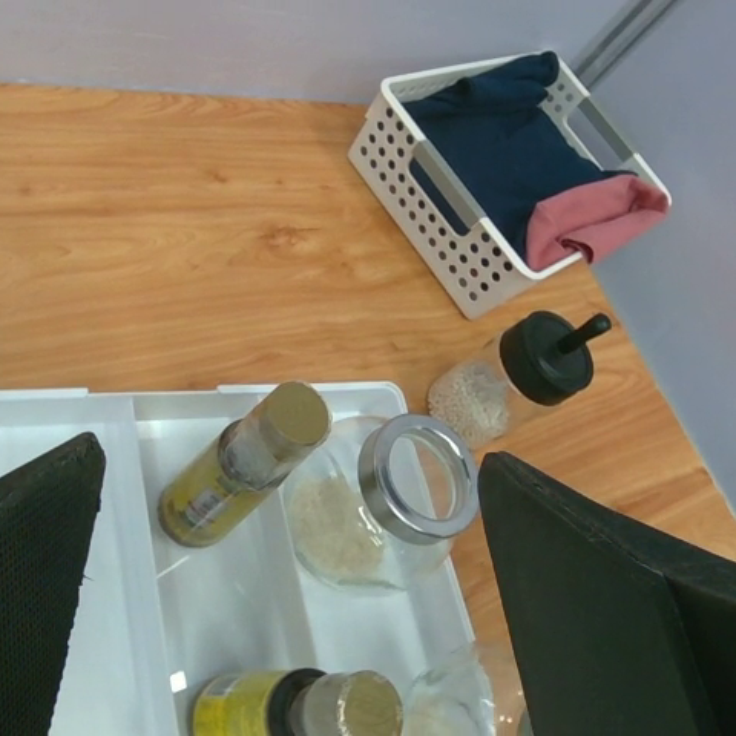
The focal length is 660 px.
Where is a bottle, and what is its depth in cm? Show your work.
Location: (238, 471)
Endpoints: (217, 439), (270, 492)
Apparent size = sqrt((270 - 217)^2 + (492 - 439)^2) = 75 px
Actual size: about 3.4 cm
Distance from the camera = focal length * actual size / apparent size = 660 * 3.4 / 75 = 29.9 cm
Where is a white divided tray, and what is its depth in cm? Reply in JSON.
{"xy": [192, 614], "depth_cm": 36.8}
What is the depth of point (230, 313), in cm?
47.6
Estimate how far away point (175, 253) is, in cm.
47.8
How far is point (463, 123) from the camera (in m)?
0.608
